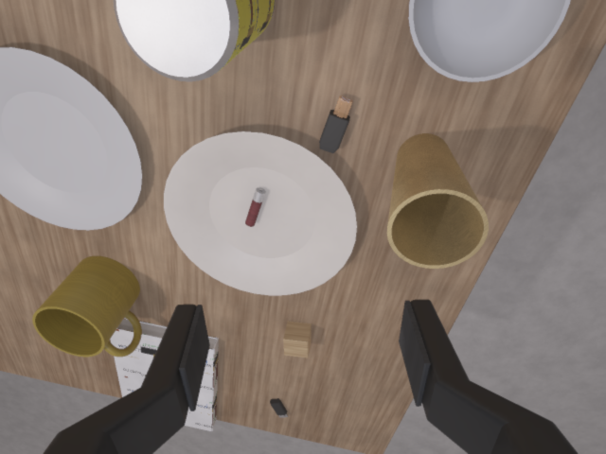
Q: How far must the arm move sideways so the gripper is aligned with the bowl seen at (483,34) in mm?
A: Right by 137 millimetres.
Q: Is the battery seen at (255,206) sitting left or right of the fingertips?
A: Left.
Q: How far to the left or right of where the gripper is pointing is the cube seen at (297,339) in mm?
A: Left by 3 millimetres.
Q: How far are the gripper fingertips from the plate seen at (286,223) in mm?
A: 311 millimetres.
